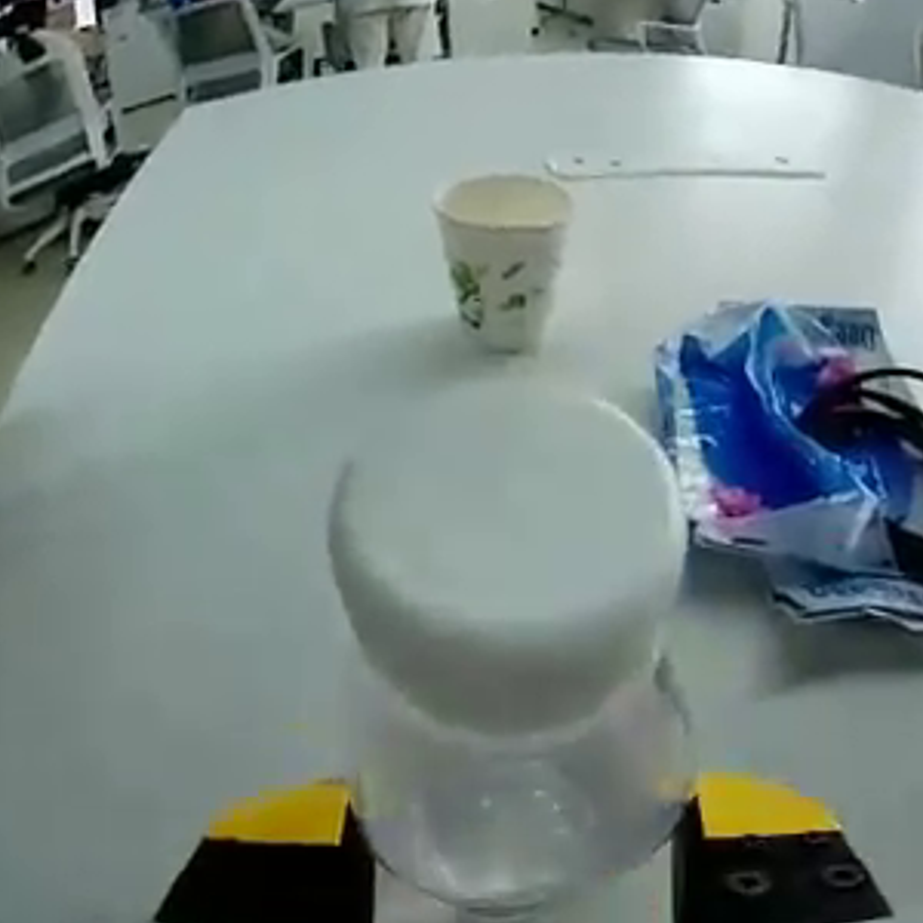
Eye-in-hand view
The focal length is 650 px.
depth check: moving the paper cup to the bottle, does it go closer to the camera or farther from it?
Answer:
Closer
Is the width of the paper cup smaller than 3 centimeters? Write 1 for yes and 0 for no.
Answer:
0
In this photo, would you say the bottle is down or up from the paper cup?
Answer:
Down
